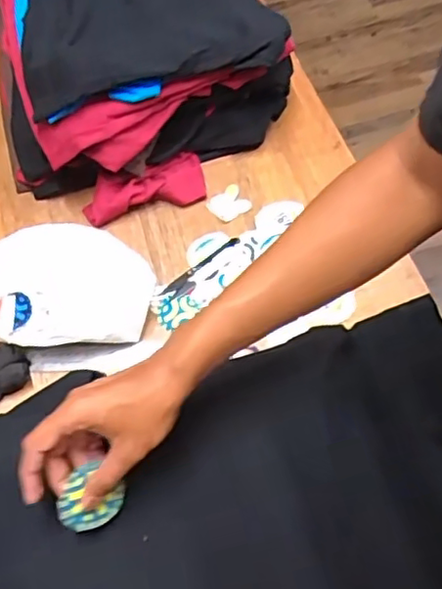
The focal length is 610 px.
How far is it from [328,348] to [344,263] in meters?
0.190

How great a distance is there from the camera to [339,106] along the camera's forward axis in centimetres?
190.2

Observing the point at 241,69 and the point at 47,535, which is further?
the point at 241,69

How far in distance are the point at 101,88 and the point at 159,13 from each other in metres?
0.171

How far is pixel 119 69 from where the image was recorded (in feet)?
2.235

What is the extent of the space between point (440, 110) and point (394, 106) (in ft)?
5.305

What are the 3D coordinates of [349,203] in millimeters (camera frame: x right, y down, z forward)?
(93, -67, 459)

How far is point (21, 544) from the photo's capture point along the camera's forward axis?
517mm

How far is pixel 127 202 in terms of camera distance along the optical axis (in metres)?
0.772

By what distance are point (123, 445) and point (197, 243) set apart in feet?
1.137

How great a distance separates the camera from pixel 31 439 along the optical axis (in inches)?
18.58

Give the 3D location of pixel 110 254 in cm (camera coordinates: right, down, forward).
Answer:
(-13.3, -4.8, 71.5)

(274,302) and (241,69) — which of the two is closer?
(274,302)

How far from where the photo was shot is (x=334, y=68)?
1.984 meters

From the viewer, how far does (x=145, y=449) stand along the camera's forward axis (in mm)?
485

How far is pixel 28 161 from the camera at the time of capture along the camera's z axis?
799 mm

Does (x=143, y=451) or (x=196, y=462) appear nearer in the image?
(x=143, y=451)

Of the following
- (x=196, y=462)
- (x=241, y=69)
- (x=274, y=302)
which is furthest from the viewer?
(x=241, y=69)

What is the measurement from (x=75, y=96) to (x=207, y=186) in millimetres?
208

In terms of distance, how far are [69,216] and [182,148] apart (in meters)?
0.174

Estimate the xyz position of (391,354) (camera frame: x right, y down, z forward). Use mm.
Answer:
(193, 68, 721)

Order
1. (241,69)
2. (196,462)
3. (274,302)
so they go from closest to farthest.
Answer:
(274,302) → (196,462) → (241,69)

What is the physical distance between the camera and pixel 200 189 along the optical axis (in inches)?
31.43
